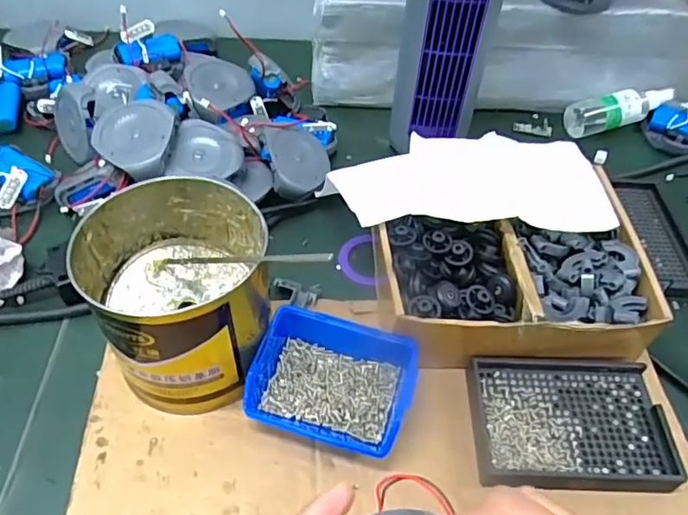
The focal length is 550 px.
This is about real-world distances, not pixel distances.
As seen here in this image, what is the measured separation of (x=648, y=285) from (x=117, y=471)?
0.404 metres

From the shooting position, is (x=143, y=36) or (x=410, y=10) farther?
(x=143, y=36)

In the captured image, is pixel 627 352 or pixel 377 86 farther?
pixel 377 86

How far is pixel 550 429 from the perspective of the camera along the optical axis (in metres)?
0.393

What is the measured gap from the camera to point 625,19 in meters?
0.591

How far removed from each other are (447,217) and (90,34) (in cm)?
55.3

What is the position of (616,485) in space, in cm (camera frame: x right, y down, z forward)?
(18.8, 15.7, 37.7)

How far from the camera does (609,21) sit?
23.27 inches

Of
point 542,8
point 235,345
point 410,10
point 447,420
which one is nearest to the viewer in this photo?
point 235,345

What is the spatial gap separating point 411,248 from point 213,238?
0.507 feet

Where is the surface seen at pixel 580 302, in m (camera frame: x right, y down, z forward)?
(0.177, 0.033, 0.411)

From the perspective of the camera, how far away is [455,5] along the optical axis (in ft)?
1.555

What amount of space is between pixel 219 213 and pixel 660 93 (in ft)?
1.804

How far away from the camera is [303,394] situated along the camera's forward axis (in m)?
0.402

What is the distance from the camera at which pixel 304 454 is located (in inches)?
15.20

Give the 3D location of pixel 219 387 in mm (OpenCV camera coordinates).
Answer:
(-87, 91, 384)

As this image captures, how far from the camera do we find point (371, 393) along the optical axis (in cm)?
40.4

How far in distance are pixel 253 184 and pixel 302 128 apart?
0.252 ft

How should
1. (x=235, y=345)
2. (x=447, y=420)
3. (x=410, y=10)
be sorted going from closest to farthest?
(x=235, y=345) → (x=447, y=420) → (x=410, y=10)

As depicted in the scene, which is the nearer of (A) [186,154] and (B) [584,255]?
(B) [584,255]

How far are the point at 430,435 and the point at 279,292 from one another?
0.175 metres

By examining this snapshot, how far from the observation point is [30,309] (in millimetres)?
453

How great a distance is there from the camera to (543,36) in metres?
0.606
